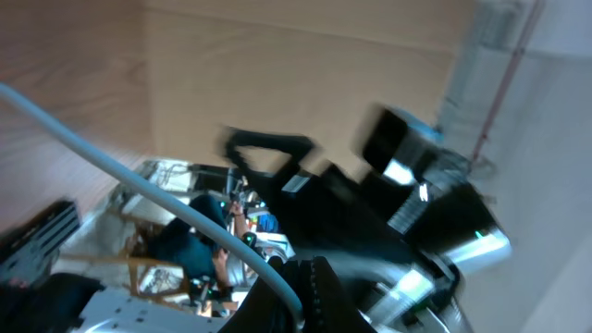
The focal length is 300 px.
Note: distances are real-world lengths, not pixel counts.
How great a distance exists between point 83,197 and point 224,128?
14.93 inches

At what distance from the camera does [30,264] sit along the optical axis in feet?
1.505

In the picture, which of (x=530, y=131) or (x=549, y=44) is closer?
(x=549, y=44)

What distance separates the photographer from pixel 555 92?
2.287 m

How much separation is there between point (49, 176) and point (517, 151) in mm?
3126

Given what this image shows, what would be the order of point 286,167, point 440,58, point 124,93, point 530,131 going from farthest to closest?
point 530,131, point 440,58, point 124,93, point 286,167

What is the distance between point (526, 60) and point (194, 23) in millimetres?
2847

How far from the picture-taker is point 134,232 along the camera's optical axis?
206.6 cm

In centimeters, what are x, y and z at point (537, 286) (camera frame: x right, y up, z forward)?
(174.8, -87.0, 216.7)

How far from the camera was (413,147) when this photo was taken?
0.623 ft

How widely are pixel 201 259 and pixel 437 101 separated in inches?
60.34

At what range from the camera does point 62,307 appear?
1.186 ft

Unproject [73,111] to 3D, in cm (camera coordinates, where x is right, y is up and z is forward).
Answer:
(-40.7, 10.1, 54.0)

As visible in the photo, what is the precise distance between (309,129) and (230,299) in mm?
1332

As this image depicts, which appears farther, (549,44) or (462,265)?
(549,44)

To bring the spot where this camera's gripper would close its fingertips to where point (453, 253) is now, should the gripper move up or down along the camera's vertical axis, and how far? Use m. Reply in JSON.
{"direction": "down", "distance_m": 0.039}

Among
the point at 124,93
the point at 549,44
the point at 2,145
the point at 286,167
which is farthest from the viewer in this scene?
the point at 549,44

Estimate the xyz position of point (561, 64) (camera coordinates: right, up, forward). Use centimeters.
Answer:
(199.3, 77.8, 225.5)

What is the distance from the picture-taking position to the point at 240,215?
2.066 meters

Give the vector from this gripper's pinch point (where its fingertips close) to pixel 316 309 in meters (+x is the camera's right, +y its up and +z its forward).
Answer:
(0.005, 0.002, -0.030)

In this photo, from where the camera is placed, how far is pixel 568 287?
77.49 inches

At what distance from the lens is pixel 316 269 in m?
0.082

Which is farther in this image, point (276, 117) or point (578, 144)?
point (578, 144)

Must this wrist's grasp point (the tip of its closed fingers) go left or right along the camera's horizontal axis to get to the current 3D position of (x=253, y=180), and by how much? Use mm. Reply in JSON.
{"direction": "left", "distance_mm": 33}

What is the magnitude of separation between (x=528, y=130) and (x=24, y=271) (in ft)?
10.311

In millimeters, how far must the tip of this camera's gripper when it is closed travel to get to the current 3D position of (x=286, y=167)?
156

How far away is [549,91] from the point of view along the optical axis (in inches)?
91.78
